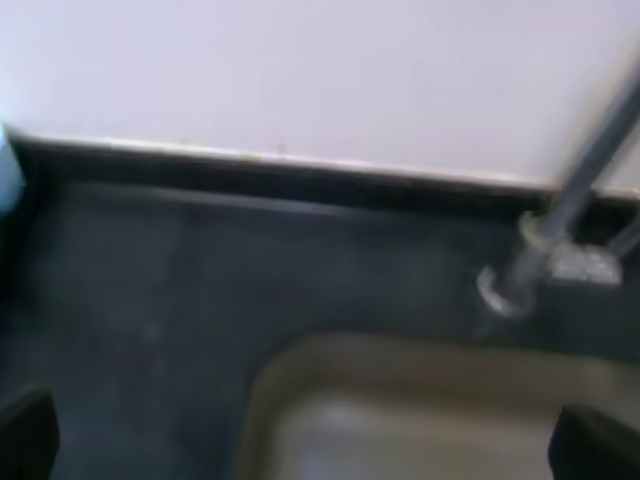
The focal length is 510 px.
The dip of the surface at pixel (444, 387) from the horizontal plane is 3 degrees.
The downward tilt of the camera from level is 57 degrees.
